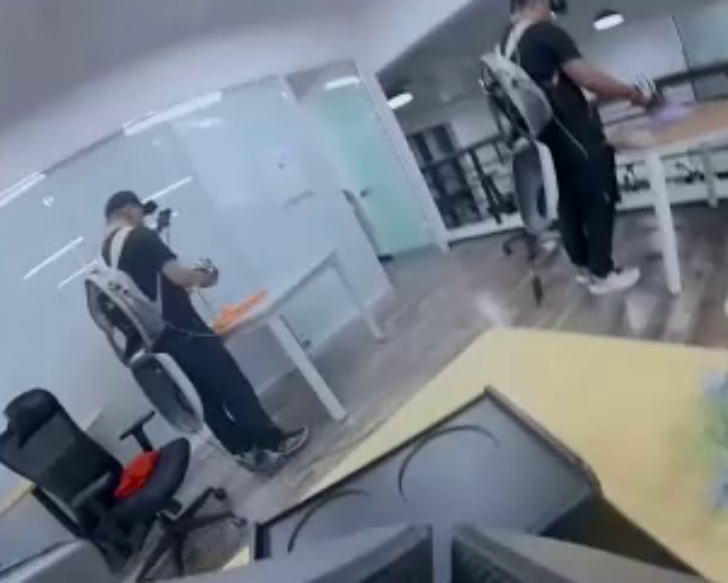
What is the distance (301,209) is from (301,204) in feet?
0.14

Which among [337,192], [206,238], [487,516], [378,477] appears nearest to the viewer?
[487,516]

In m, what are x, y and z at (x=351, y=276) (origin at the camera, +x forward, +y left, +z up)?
(3.489, 0.114, 0.137)

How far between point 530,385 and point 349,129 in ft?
13.54

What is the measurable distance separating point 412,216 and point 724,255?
322.2 centimetres

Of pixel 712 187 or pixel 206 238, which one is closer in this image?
pixel 712 187

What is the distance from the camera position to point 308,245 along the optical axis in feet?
10.76

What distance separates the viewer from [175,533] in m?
1.42

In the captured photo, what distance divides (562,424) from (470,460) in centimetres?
12.3

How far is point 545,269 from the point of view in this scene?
2254mm

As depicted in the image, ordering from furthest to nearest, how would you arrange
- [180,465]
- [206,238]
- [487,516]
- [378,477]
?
[206,238] > [180,465] > [378,477] > [487,516]

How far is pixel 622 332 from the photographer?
50.51 inches

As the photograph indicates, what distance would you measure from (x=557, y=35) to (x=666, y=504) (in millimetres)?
1784

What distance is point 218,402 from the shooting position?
1729 millimetres

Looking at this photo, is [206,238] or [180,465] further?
[206,238]

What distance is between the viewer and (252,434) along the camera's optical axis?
1748mm

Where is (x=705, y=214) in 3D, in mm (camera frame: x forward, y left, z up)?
(1778, -2170, 606)

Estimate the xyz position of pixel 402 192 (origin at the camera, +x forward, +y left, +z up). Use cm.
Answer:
(413.0, -41.4, 112.2)

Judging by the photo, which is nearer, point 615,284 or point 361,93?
point 615,284

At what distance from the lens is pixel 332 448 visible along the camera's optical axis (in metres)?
1.69

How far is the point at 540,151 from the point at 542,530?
1.67 m

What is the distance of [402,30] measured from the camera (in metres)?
3.18

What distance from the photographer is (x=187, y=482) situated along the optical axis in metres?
2.11
